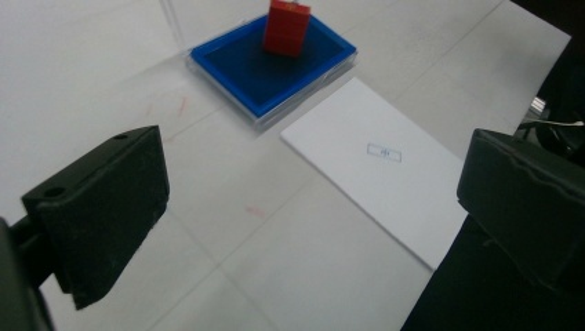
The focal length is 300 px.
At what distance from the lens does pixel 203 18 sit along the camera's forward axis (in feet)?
0.94

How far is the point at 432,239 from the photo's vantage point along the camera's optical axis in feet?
0.72

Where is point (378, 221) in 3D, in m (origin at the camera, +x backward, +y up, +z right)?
(-0.217, -0.040, 0.062)

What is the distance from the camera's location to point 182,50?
0.26 meters

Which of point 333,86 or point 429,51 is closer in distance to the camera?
point 333,86

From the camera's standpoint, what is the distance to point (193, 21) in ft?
0.92

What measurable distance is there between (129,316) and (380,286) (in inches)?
5.84

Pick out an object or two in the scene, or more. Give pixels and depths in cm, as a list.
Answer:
- white card (375, 164): 24.1 cm

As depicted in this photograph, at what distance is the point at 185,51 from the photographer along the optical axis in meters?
0.26

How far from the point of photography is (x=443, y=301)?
0.20 metres

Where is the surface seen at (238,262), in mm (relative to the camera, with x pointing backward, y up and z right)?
(-184, -60, -34)

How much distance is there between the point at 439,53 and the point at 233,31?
23.5cm

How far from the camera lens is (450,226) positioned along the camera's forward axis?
0.23m

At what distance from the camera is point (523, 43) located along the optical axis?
396mm

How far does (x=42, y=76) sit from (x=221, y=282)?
0.20 metres

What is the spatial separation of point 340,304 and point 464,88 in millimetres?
265

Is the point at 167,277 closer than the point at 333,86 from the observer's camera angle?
Yes

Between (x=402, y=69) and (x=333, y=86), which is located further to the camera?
(x=402, y=69)
